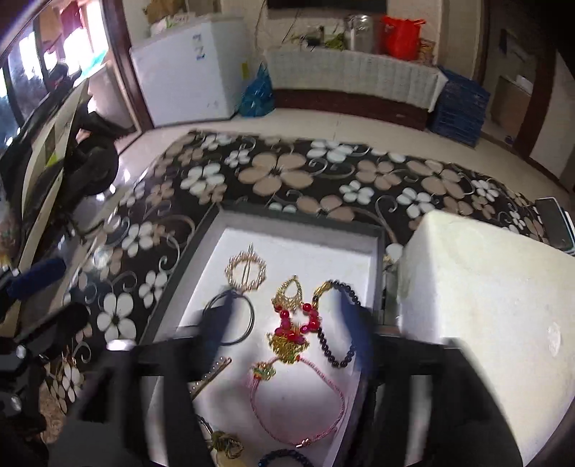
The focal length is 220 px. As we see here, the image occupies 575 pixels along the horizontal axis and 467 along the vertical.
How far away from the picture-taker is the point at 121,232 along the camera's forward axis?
0.261 m

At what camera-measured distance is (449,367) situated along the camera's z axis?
0.050 metres

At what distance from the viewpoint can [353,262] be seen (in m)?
0.207

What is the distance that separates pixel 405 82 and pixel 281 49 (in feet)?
2.664

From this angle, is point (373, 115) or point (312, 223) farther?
point (373, 115)

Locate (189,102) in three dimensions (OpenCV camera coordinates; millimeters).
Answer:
(-706, -996, 1322)

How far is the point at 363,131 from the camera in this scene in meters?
1.194

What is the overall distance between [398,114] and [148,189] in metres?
1.530

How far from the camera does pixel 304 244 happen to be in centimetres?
22.3

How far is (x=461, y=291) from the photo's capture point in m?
0.087

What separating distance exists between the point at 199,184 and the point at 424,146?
4.527 feet

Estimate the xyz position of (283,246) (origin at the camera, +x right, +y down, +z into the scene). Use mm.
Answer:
(-1, 11, 223)

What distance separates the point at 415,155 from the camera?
1045 mm

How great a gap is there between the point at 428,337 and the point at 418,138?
1.508 metres

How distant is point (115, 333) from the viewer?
175 mm

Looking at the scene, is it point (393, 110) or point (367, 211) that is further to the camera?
point (393, 110)

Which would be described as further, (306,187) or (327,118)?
(327,118)
